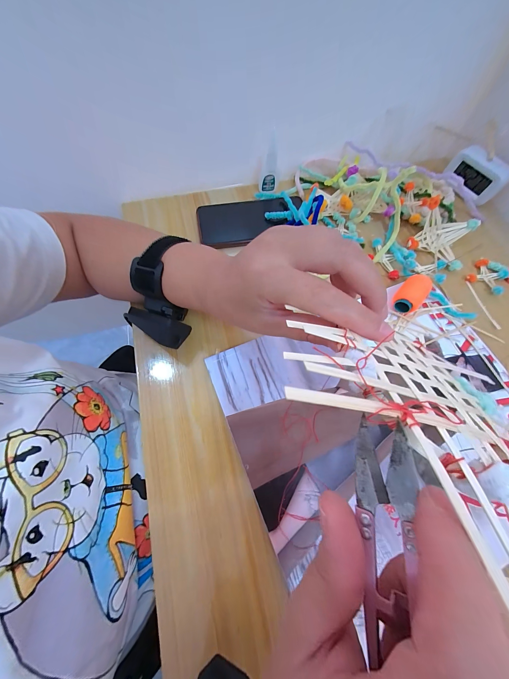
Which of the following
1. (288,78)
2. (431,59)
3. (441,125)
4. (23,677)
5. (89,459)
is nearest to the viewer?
(23,677)

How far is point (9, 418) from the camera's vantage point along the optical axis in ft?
0.511

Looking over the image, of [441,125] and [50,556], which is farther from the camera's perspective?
[441,125]

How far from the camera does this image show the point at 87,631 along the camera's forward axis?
0.484 feet

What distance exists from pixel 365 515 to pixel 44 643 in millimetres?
192

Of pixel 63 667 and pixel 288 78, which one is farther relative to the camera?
pixel 288 78

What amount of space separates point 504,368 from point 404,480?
0.310 metres

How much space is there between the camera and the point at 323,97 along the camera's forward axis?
11.06 inches

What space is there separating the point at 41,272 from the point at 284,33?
0.272 metres

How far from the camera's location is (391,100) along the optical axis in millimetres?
339

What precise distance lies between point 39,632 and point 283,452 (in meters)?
0.192

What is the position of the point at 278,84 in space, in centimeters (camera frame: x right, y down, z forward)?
(2.2, -23.7, 21.7)

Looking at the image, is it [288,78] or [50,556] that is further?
[288,78]

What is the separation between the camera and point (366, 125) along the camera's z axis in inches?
14.63

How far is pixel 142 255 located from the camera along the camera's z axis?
226mm

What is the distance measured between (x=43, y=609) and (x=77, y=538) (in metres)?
0.033

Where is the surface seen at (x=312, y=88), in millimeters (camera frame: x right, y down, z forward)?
(63, -272, 254)

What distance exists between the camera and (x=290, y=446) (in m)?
0.243

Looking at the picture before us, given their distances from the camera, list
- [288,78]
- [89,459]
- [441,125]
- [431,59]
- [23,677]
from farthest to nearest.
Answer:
[441,125]
[431,59]
[288,78]
[89,459]
[23,677]

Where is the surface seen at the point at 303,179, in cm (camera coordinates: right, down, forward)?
(8.2, -26.9, 39.2)

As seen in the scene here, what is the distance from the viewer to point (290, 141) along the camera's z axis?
1.137 ft

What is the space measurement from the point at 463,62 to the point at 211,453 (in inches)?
23.58

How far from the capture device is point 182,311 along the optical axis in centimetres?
26.5
